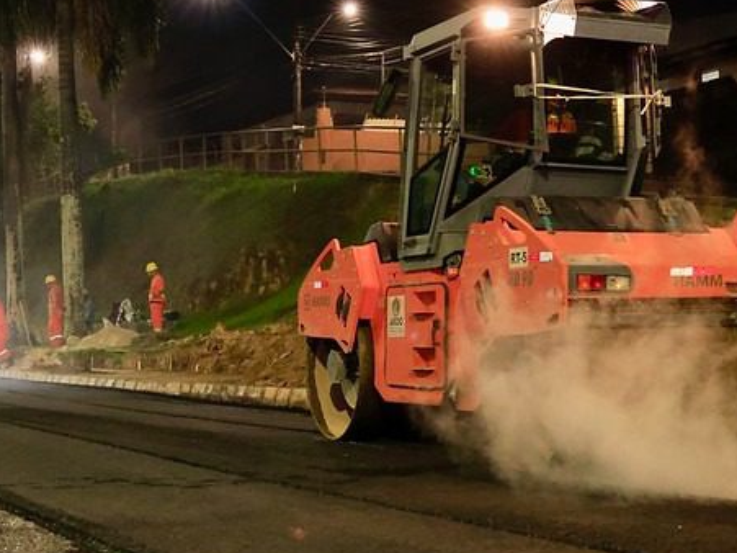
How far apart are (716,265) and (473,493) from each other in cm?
243

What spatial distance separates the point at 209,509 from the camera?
742 centimetres

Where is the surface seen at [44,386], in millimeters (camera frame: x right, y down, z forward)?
(-5579, 1910, 21708)

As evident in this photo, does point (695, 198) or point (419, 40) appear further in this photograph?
point (695, 198)

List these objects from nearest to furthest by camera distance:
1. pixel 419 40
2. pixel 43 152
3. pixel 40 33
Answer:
1. pixel 419 40
2. pixel 40 33
3. pixel 43 152

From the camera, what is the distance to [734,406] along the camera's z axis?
28.4 ft

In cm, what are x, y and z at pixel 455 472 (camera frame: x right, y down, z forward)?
(63, 143, 901)

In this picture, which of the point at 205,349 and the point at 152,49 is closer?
the point at 205,349

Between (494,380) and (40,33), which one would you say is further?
(40,33)

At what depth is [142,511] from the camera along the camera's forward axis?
292 inches

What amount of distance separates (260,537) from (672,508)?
2312mm

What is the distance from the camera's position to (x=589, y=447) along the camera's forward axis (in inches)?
339

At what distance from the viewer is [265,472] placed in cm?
919

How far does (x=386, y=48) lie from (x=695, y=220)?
35.3m

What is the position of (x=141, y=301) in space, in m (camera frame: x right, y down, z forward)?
(-6.44, 0.73, 35.63)

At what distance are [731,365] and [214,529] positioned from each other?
154 inches

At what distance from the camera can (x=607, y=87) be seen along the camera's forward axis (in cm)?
1004

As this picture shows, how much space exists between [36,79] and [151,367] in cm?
2294

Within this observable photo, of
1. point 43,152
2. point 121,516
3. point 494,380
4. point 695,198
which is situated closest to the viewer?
point 121,516

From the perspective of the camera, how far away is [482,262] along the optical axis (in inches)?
348

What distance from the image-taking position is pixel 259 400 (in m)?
17.4

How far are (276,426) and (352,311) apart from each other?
2.77 m

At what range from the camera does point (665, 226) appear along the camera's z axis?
30.9 feet
